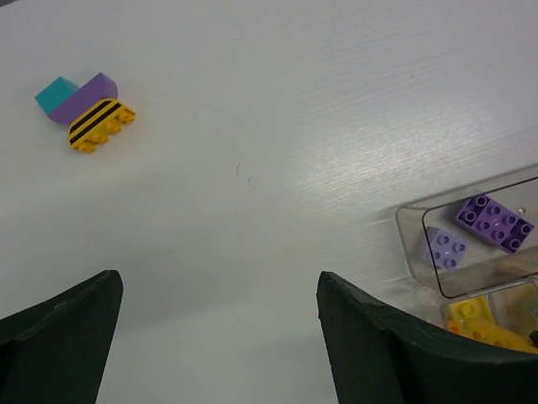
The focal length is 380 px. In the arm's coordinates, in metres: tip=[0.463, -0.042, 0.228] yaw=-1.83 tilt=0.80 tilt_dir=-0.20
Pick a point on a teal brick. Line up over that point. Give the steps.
Teal brick: at (61, 89)
Where the gripper would land: (239, 234)
Error right in the image ≈ -0.157 m
Error up in the image ≈ 0.132 m
Image right, in the arm's axes = (cos(yaw), sin(yaw)) = (cos(-1.83), sin(-1.83)) = (-0.256, -0.967)
Image up, in the arm's axes = (-sin(yaw), cos(yaw)) = (0.967, -0.256)
Move = error right × image right + error up × image up = -0.157 × (-0.256, -0.967) + 0.132 × (0.967, -0.256) = (0.168, 0.118) m
Target = tip + move = (0.463, -0.042) + (0.168, 0.118) = (0.631, 0.076) m
Distance to move = √(0.168² + 0.118²) = 0.205 m
Lined up already (within 0.02 m)? 0.205 ≥ 0.02, so no
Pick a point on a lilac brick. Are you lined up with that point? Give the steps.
Lilac brick: at (448, 248)
Where the gripper would land: (239, 234)
Error right in the image ≈ 0.190 m
Error up in the image ≈ -0.010 m
Image right, in the arm's axes = (cos(yaw), sin(yaw)) = (cos(-1.83), sin(-1.83)) = (-0.256, -0.967)
Image up, in the arm's axes = (-sin(yaw), cos(yaw)) = (0.967, -0.256)
Move = error right × image right + error up × image up = 0.190 × (-0.256, -0.967) + (-0.010) × (0.967, -0.256) = (-0.058, -0.181) m
Target = tip + move = (0.463, -0.042) + (-0.058, -0.181) = (0.405, -0.223) m
Distance to move = √((-0.058)² + (-0.181)²) = 0.190 m
Lined up (within 0.02 m)? 0.190 ≥ 0.02, so no
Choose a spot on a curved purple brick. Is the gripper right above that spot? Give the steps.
Curved purple brick: at (99, 87)
Where the gripper would land: (239, 234)
Error right in the image ≈ -0.122 m
Error up in the image ≈ 0.133 m
Image right, in the arm's axes = (cos(yaw), sin(yaw)) = (cos(-1.83), sin(-1.83)) = (-0.256, -0.967)
Image up, in the arm's axes = (-sin(yaw), cos(yaw)) = (0.967, -0.256)
Move = error right × image right + error up × image up = -0.122 × (-0.256, -0.967) + 0.133 × (0.967, -0.256) = (0.160, 0.084) m
Target = tip + move = (0.463, -0.042) + (0.160, 0.084) = (0.623, 0.042) m
Distance to move = √(0.160² + 0.084²) = 0.181 m
Lined up (within 0.02 m)? 0.181 ≥ 0.02, so no
